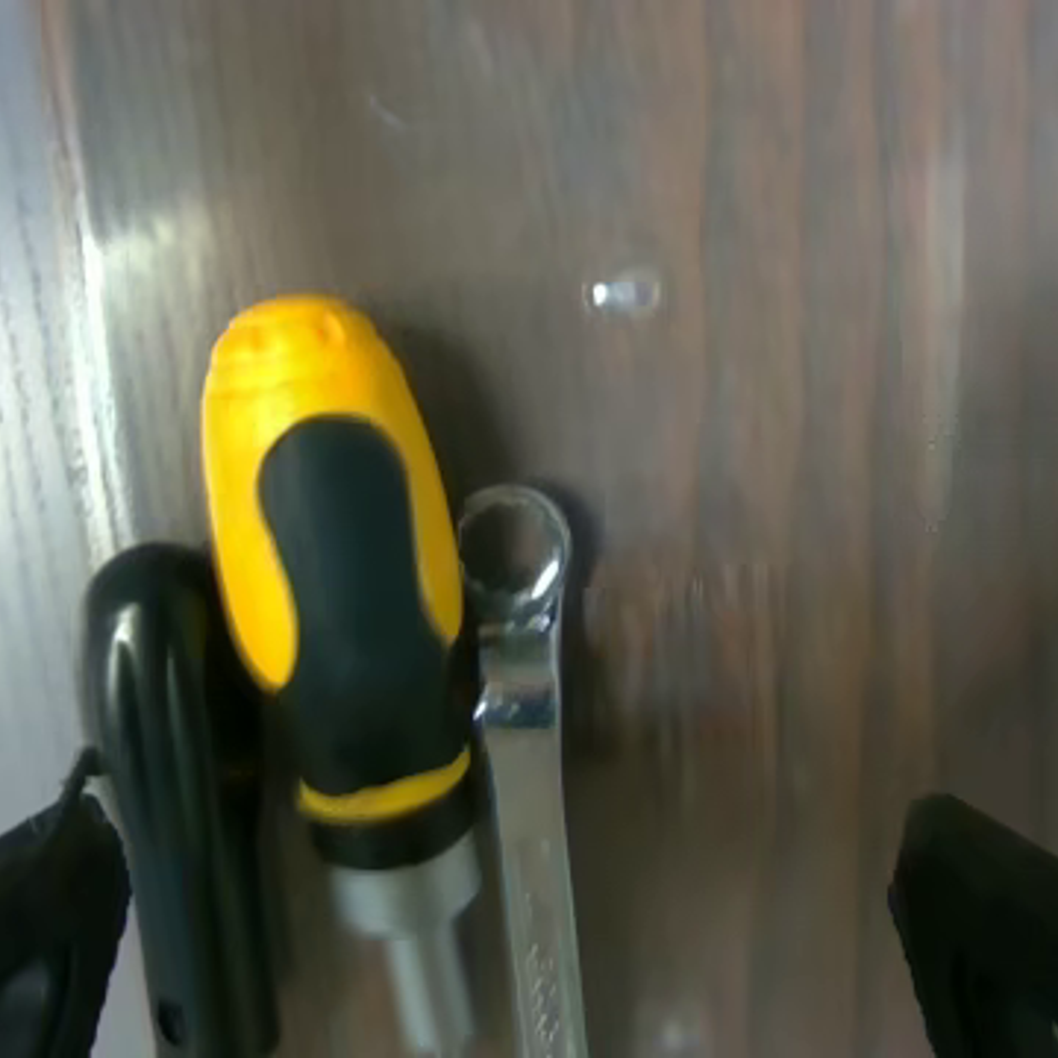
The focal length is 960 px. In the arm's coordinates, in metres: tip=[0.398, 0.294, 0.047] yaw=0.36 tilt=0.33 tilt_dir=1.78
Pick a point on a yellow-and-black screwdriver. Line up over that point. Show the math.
Yellow-and-black screwdriver: pixel (330, 524)
Going straight down, the gripper lands at: (488, 739)
Offset right in the image ~ -0.020 m
Offset up in the image ~ 0.032 m
Image right, in the arm's axes = (cos(yaw), sin(yaw)) = (cos(0.36), sin(0.36)) = (0.936, 0.352)
Image up, in the arm's axes = (-sin(yaw), cos(yaw)) = (-0.352, 0.936)
Move = offset right * image right + offset up * image up = -0.020 * (0.936, 0.352) + 0.032 * (-0.352, 0.936) = (-0.030, 0.023) m
Target = tip + move = (0.398, 0.294) + (-0.030, 0.023) = (0.368, 0.317) m
Length of the move = sqrt((-0.030)**2 + 0.023**2) = 0.038 m
Already lined up (within 0.02 m)? 0.038 >= 0.02, so no
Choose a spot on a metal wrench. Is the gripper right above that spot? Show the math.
Metal wrench: pixel (515, 530)
Going straight down, the gripper lands at: (488, 739)
Offset right in the image ~ 0.004 m
Offset up in the image ~ 0.028 m
Image right, in the arm's axes = (cos(yaw), sin(yaw)) = (cos(0.36), sin(0.36)) = (0.936, 0.352)
Image up, in the arm's axes = (-sin(yaw), cos(yaw)) = (-0.352, 0.936)
Move = offset right * image right + offset up * image up = 0.004 * (0.936, 0.352) + 0.028 * (-0.352, 0.936) = (-0.006, 0.028) m
Target = tip + move = (0.398, 0.294) + (-0.006, 0.028) = (0.392, 0.322) m
Length of the move = sqrt((-0.006)**2 + 0.028**2) = 0.029 m
Lined up (within 0.02 m)? 0.029 >= 0.02, so no
